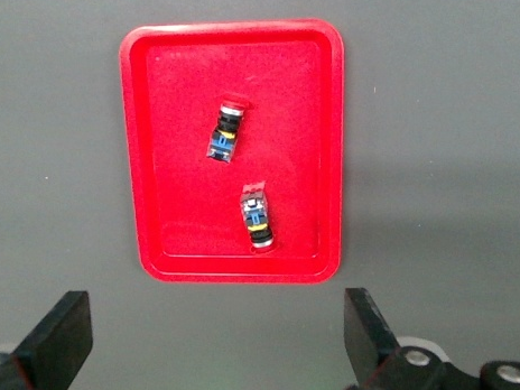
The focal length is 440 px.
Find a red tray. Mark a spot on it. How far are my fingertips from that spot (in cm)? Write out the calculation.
Where the fingertips would meet: pixel (219, 318), depth ~ 16.4 cm
Red tray: pixel (279, 67), depth ~ 53.4 cm
Ahead = object depth - fingertip depth = 53.4 - 16.4 = 37.0 cm
Right of the fingertips ~ 5.1 cm
Down from the fingertips ~ -16.8 cm
Straight-line distance = sqrt(ahead**2 + right**2 + down**2) = sqrt(37.0**2 + 5.1**2 + (-16.8)**2) = 41.0 cm
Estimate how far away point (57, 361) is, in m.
0.125
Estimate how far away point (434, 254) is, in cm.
57.6
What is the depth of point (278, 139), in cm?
55.6
